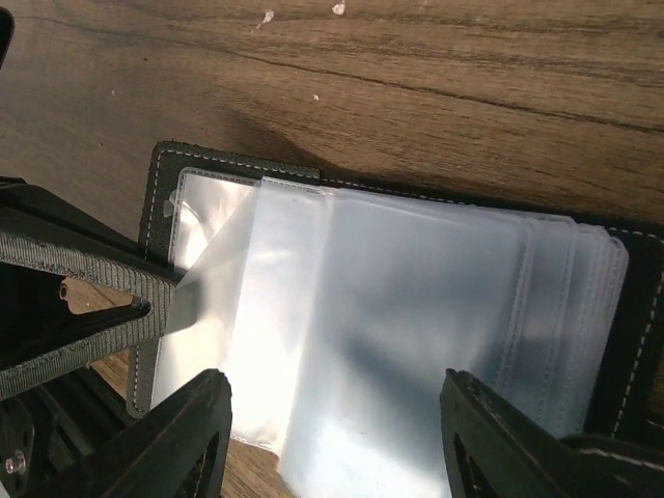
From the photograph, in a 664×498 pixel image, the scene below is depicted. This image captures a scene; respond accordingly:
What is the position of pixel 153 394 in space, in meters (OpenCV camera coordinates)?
(-0.064, 0.052, 0.144)

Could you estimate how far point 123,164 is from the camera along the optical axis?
0.211 metres

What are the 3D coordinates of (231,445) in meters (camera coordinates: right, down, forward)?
(-0.041, 0.083, 0.169)

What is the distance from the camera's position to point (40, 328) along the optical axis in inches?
5.66

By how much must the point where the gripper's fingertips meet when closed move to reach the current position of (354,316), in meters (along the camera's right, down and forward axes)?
(0.005, -0.015, 0.019)

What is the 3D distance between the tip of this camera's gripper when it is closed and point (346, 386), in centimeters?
2.2

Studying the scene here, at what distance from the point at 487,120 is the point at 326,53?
6.3 cm

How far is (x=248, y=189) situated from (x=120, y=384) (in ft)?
0.498

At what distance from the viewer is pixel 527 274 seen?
0.095 m

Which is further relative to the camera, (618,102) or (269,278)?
(269,278)

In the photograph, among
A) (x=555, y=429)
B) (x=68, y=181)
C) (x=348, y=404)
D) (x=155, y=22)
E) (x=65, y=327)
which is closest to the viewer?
(x=555, y=429)

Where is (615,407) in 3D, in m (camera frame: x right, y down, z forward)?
(0.069, 0.038, 0.096)

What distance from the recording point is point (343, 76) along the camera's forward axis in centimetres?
13.7

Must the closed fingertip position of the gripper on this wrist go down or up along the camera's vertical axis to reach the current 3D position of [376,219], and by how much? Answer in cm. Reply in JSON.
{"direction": "up", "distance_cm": 4.2}

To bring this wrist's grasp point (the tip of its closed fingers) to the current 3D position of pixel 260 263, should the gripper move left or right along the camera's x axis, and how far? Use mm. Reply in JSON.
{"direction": "left", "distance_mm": 24}

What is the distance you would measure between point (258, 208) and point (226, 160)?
19mm

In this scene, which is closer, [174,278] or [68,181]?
[174,278]

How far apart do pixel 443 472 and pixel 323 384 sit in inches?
1.56

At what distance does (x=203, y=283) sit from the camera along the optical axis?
13.7 cm

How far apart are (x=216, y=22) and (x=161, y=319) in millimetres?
126

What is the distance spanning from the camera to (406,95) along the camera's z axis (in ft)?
0.411

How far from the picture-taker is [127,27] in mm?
208

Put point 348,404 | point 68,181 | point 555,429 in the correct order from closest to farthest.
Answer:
point 555,429
point 348,404
point 68,181

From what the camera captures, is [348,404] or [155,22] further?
[155,22]

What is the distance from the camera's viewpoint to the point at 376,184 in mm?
131

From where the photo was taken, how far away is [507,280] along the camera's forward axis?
9.6cm

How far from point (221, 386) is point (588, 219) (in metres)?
0.097
